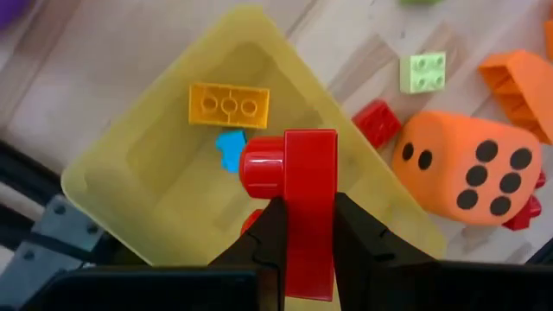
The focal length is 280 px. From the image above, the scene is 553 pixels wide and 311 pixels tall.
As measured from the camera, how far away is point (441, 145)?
0.209 m

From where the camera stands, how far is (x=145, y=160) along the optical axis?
0.852 ft

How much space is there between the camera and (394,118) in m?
0.251

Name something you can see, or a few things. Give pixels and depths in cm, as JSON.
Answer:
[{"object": "yellow brick", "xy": [230, 105], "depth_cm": 23.3}, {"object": "red block", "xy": [297, 190], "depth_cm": 10.1}]

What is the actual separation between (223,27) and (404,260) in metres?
0.234

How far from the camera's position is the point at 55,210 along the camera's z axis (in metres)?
0.240

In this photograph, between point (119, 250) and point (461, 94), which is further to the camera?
point (461, 94)

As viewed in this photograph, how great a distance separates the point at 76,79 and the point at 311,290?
25.9cm

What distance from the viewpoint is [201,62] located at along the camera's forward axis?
24.3 centimetres

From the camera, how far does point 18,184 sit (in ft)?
0.793

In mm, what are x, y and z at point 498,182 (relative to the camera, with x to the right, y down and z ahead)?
(163, 18, 206)

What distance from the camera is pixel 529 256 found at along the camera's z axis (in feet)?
1.066

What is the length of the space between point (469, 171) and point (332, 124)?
116 mm

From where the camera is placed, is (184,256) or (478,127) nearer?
(478,127)

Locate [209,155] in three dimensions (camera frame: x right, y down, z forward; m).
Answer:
(-0.065, -0.003, 0.263)

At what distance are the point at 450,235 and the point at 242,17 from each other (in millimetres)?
311

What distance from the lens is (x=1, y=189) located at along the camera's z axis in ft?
0.828

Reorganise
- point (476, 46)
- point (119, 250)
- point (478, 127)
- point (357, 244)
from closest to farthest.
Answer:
point (357, 244)
point (478, 127)
point (119, 250)
point (476, 46)
